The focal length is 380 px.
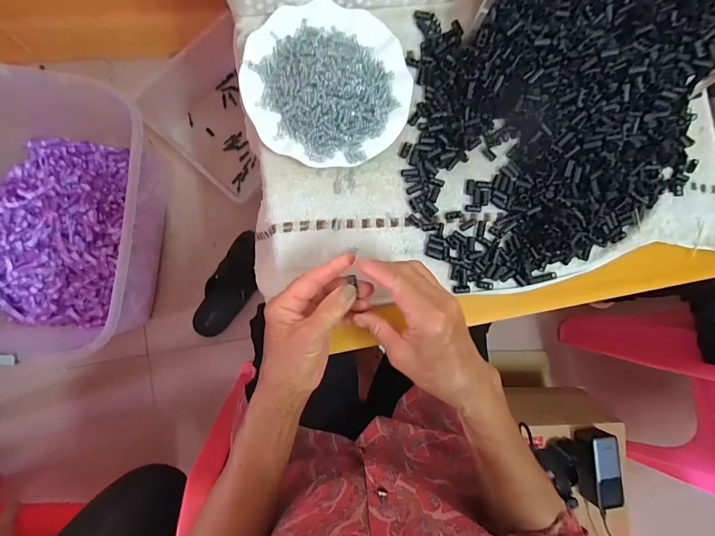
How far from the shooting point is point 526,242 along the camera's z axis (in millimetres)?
445

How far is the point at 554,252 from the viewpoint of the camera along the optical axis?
461mm

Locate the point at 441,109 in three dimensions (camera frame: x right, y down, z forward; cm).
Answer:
(9.8, -18.6, 44.2)

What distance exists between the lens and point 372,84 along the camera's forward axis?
412mm

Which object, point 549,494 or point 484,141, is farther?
point 484,141

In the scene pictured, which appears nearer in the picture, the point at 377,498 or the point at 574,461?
the point at 377,498

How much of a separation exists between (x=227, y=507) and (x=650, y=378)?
1.06 m

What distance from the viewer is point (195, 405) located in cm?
87.7

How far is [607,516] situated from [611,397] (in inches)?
17.46

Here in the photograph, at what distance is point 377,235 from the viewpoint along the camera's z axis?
43.7 centimetres

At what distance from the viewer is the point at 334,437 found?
1.500 feet

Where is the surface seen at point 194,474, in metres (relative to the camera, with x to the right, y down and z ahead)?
(-0.181, 0.230, 0.421)

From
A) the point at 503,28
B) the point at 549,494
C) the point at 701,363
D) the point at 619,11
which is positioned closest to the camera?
the point at 549,494

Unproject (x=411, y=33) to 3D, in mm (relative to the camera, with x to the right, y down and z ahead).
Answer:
(66, -286, 460)

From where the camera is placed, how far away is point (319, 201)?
1.406 feet

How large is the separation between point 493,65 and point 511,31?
1.36 inches

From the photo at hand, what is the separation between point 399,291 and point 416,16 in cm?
35.5

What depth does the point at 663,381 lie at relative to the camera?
92.8cm

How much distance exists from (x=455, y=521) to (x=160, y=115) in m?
0.94

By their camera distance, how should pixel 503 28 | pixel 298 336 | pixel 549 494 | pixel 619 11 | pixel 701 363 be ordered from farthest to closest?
pixel 701 363, pixel 619 11, pixel 503 28, pixel 549 494, pixel 298 336

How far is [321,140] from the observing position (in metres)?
0.41

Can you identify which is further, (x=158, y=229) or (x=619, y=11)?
(x=158, y=229)

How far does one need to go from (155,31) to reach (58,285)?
57.8 centimetres
